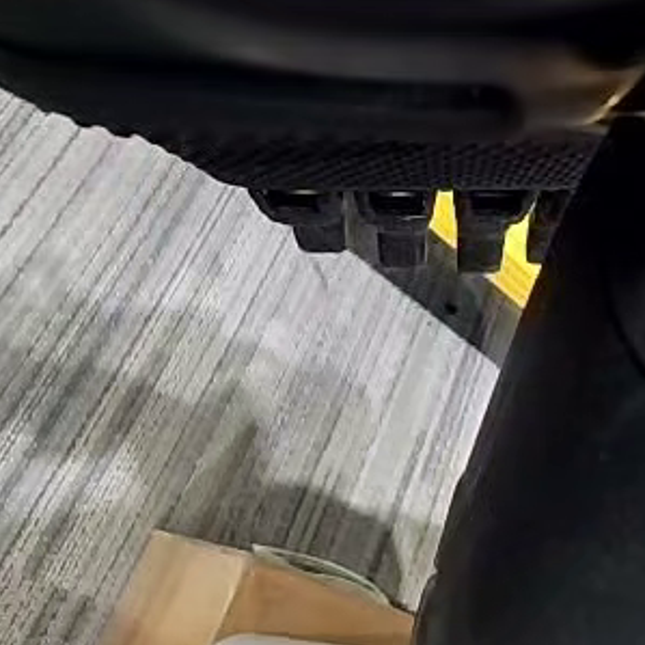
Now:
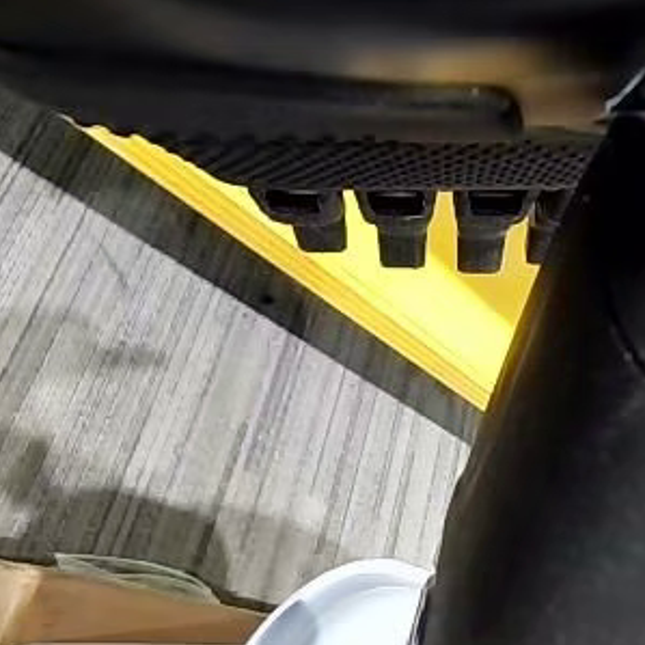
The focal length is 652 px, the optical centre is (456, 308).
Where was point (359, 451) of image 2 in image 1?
hidden
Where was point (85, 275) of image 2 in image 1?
[293, 275]
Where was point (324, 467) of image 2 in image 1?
hidden
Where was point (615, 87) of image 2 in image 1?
on the gripper
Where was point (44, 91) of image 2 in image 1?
on the gripper
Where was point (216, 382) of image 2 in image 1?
[400, 389]
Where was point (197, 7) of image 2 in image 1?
on the gripper
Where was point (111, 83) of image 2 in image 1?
on the gripper
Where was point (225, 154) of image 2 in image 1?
on the gripper
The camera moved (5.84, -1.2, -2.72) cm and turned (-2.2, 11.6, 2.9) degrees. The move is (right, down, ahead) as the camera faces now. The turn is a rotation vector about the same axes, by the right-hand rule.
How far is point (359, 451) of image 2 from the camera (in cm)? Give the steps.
In image 1: hidden, so can't triangulate
Estimated depth ≈ 79.4 cm
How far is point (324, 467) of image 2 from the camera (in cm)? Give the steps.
In image 1: hidden, so can't triangulate
Estimated depth ≈ 75.0 cm
